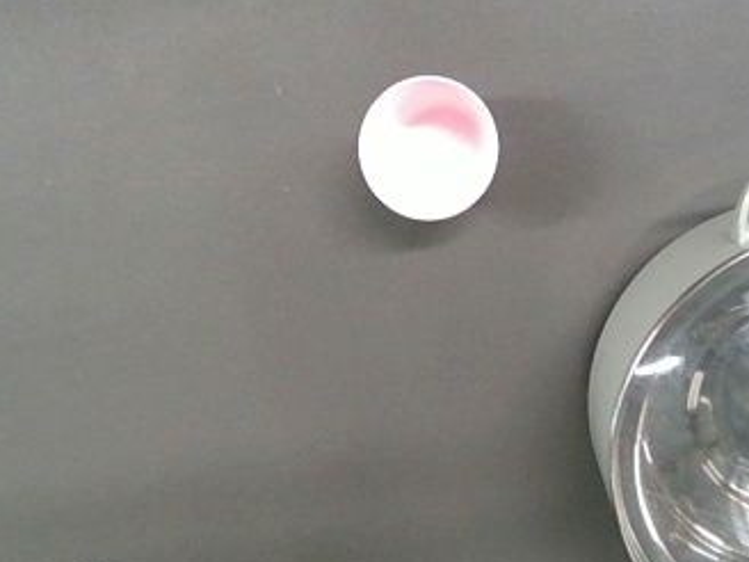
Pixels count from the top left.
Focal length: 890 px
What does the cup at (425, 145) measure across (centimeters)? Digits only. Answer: 8.0
